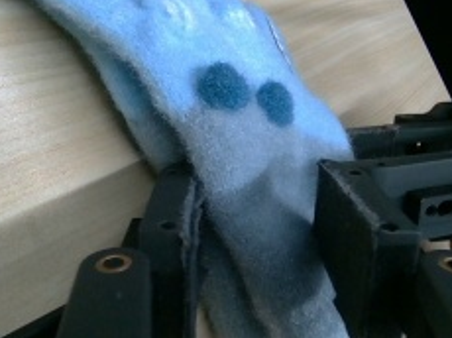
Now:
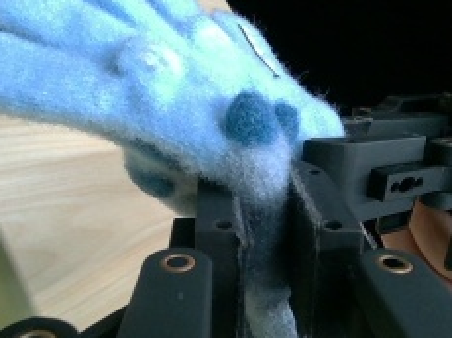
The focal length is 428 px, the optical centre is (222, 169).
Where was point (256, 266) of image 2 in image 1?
moved
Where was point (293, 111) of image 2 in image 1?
moved
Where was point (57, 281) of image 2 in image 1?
out of view
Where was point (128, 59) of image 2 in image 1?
moved
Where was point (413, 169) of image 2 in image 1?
moved
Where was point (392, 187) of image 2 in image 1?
moved
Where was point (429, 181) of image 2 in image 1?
moved
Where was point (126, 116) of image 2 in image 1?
moved
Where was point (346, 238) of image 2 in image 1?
on the gripper
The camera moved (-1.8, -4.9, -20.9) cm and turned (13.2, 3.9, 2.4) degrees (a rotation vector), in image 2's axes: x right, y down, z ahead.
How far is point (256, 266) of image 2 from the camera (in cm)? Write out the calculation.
Match in image 1: it moved, so can't triangulate
Depth ~ 9.2 cm
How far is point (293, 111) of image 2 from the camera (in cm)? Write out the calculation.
Match in image 1: it moved, so can't triangulate
Depth ~ 10.2 cm
